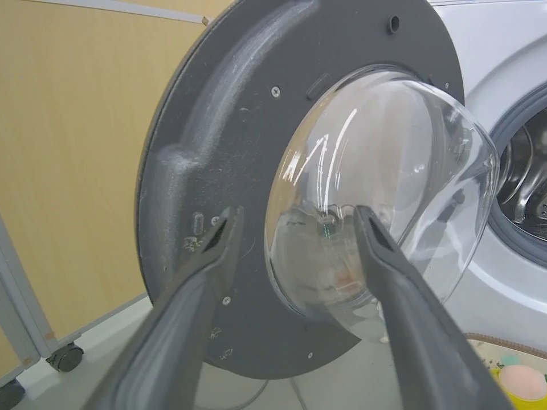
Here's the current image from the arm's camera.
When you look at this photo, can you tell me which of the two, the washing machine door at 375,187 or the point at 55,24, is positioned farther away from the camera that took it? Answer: point at 55,24
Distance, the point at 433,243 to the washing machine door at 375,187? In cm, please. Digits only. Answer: 9.9
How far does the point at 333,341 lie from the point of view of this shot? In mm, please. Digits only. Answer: 378
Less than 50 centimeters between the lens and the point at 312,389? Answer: no
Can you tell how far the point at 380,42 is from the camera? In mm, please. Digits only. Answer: 251
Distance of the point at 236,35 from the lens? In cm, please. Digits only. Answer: 20.6
